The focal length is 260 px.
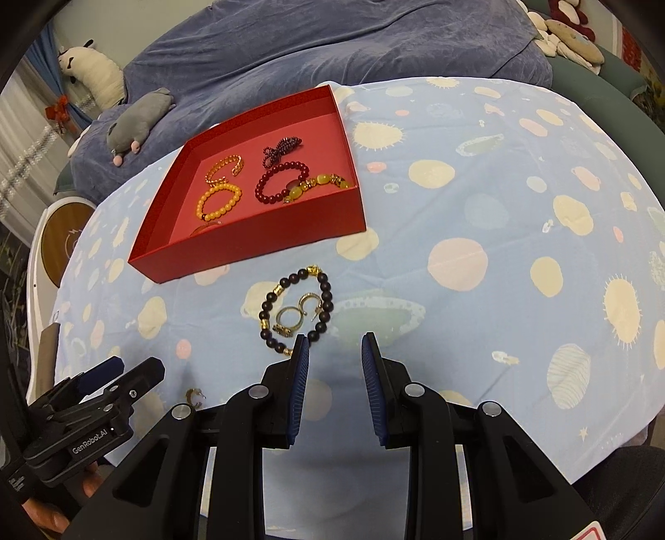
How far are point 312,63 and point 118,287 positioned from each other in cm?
87.9

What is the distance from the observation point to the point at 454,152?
23.5 centimetres

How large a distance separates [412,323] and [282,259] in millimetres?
120

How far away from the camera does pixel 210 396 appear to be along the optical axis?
175mm

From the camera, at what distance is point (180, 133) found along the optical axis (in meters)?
0.75

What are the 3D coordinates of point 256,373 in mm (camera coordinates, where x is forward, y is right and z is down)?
(176, -58, 70)

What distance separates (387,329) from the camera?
0.556ft

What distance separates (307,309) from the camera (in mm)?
191

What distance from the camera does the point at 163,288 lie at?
0.803 ft

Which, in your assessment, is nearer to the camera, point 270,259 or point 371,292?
point 371,292

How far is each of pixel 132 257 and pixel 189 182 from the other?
0.17 m

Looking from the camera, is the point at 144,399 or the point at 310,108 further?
the point at 310,108

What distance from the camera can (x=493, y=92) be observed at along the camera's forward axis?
0.956 ft

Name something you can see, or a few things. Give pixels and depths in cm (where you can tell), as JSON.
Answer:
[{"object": "black bead bracelet", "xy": [296, 310]}, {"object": "red box", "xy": [258, 245], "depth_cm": 21.3}]

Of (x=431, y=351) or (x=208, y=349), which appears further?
(x=208, y=349)

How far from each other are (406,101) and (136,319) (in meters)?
0.47

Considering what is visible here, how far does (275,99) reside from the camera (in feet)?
2.29

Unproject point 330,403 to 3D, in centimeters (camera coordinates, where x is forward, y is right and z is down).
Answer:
(15.5, -0.3, 8.1)
